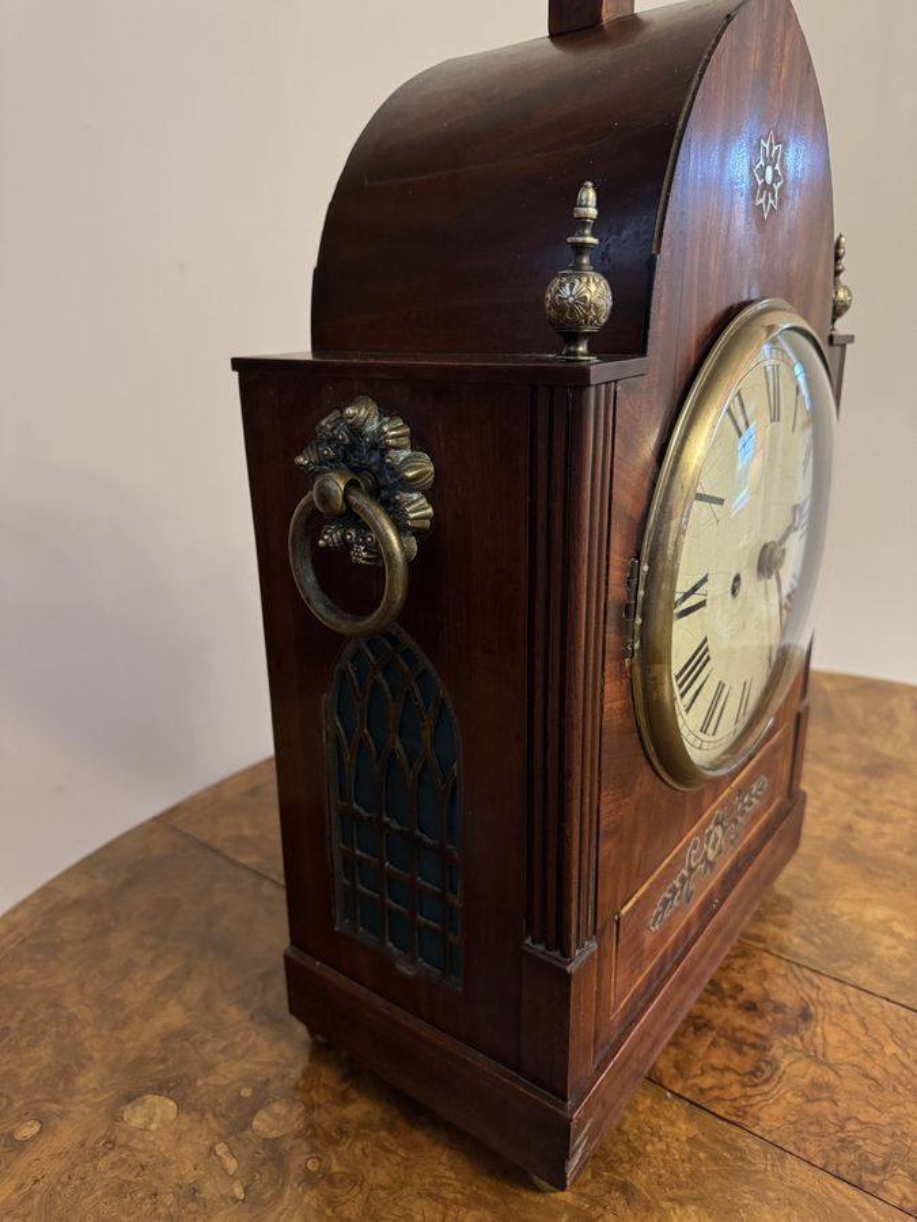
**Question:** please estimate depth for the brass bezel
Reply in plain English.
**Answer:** In camera coordinates, the brass bezel has a depth of 0.548 m.

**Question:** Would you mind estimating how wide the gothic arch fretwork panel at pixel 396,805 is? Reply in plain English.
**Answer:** Side to side, the width of the gothic arch fretwork panel at pixel 396,805 is about 0.062 m.

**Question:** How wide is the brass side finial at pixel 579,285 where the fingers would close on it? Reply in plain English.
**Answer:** A gripper closing on the brass side finial at pixel 579,285 needs an opening of about 0.023 m.

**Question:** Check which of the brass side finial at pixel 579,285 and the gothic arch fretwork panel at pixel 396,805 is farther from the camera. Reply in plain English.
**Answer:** From the camera's viewpoint, the farther of the brass side finial at pixel 579,285 and the gothic arch fretwork panel at pixel 396,805 is the gothic arch fretwork panel.

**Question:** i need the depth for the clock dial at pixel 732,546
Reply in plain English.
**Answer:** The camera is separated from the clock dial at pixel 732,546 by 0.616 m.

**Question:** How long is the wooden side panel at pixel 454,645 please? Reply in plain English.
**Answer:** The true length of the wooden side panel at pixel 454,645, not its pixel size, is 0.289 m.

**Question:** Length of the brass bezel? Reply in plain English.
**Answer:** Based on the photo, the length of the brass bezel is estimated at 0.208 m.

